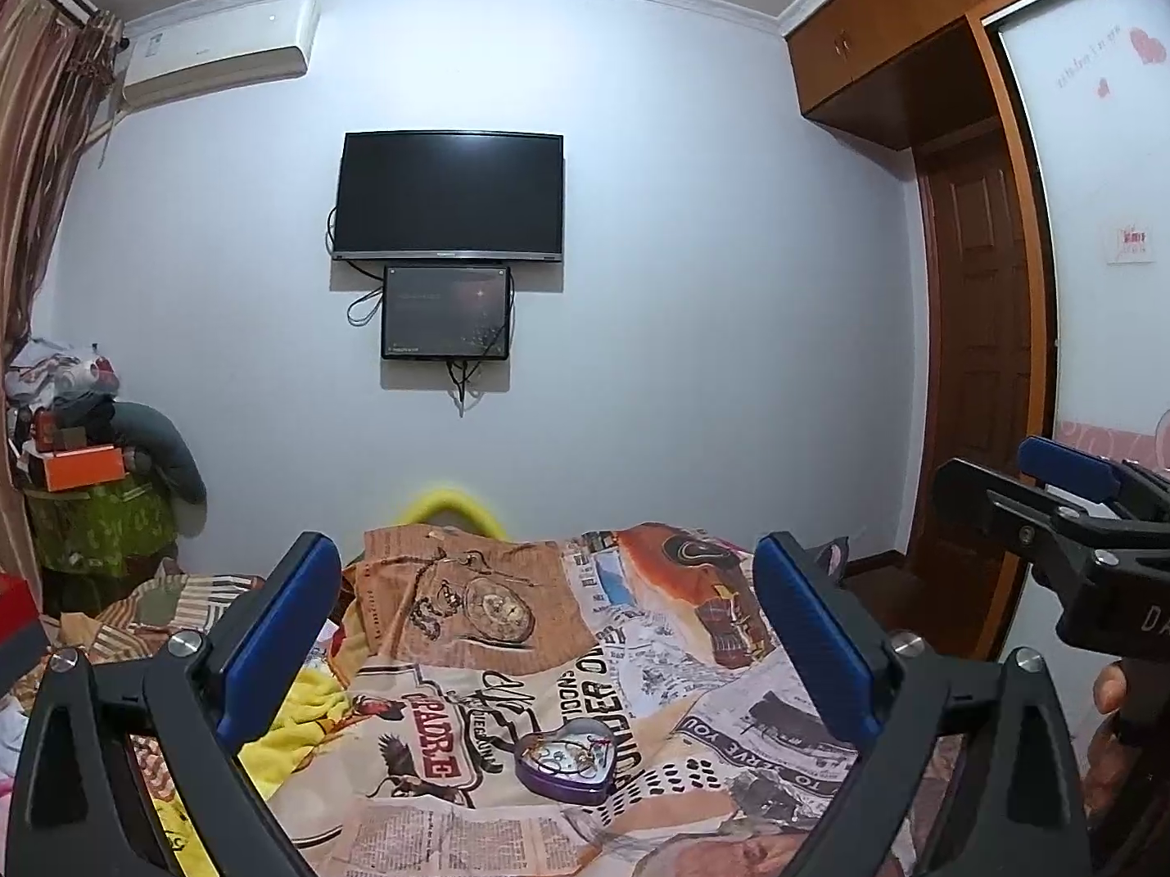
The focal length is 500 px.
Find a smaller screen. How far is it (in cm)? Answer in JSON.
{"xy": [446, 312], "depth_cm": 150.6}
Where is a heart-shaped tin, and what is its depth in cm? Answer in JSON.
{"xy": [566, 758], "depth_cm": 39.4}
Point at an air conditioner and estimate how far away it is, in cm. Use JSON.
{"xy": [218, 51], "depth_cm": 121.6}
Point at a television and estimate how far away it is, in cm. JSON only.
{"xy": [449, 192], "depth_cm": 148.0}
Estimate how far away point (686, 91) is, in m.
1.649
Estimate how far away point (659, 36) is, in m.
1.614
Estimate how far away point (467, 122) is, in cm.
153.9
